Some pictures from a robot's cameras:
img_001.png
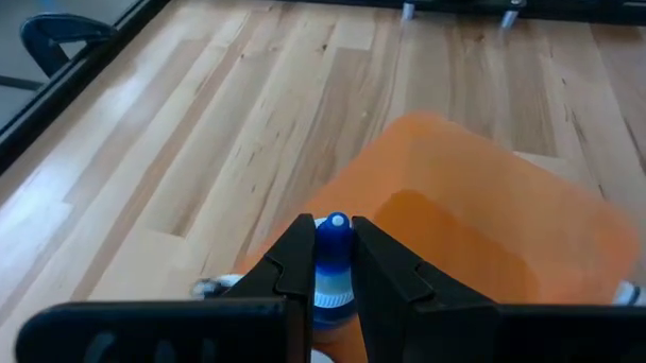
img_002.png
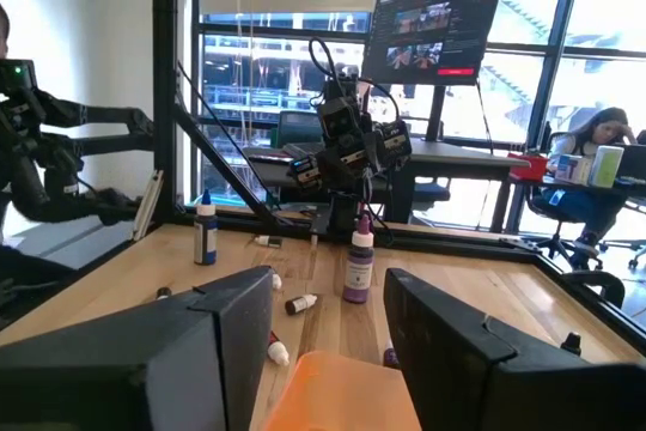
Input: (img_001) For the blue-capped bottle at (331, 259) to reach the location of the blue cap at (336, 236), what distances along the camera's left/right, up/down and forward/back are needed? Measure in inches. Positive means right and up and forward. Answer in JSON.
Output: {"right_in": 0.0, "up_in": 0.3, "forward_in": -0.1}
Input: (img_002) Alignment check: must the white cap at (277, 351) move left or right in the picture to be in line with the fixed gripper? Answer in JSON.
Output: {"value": "right"}
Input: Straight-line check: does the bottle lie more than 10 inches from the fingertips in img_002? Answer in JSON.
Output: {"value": true}
